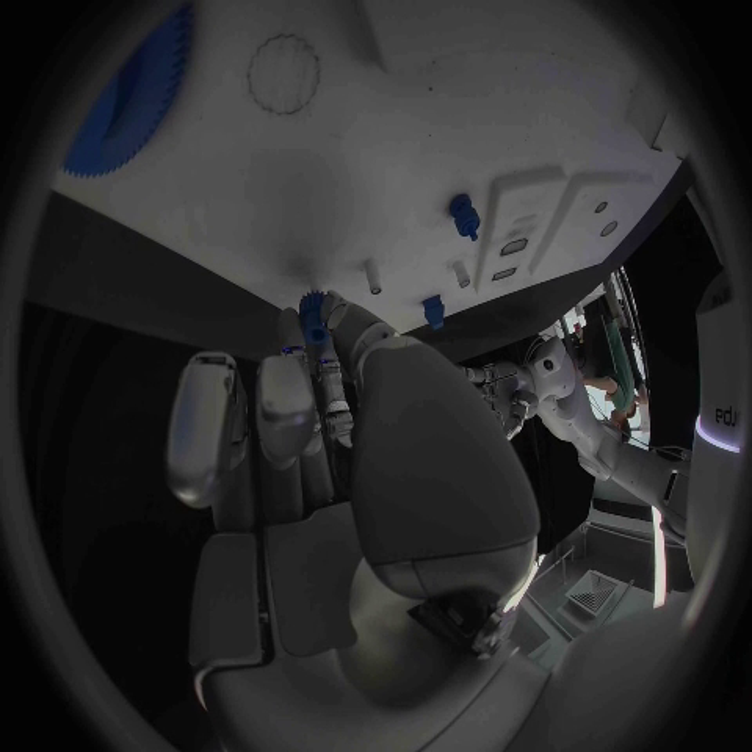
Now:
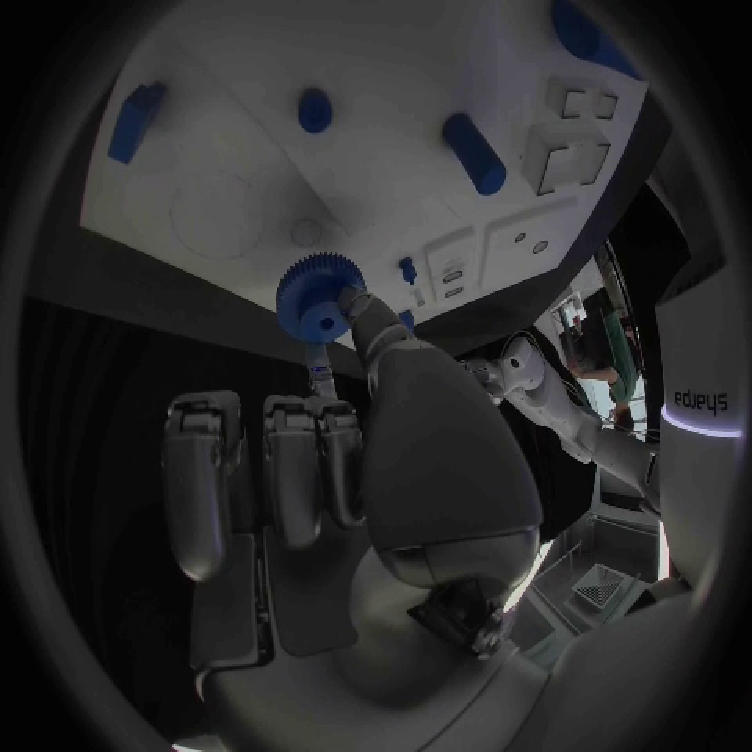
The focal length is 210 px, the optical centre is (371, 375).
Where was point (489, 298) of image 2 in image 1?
[528, 291]
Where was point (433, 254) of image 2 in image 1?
[508, 195]
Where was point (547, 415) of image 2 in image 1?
[574, 429]
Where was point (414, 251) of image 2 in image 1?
[477, 190]
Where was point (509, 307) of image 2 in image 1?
[540, 306]
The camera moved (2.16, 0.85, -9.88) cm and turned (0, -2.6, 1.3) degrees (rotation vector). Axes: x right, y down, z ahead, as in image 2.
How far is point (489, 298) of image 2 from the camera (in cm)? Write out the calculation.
In image 1: (528, 291)
Lens distortion: too large to triangulate
Depth by eye ≈ 32.8 cm
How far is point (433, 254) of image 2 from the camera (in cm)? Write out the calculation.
In image 1: (508, 195)
Lens distortion: too large to triangulate
Depth by eye ≈ 18.4 cm
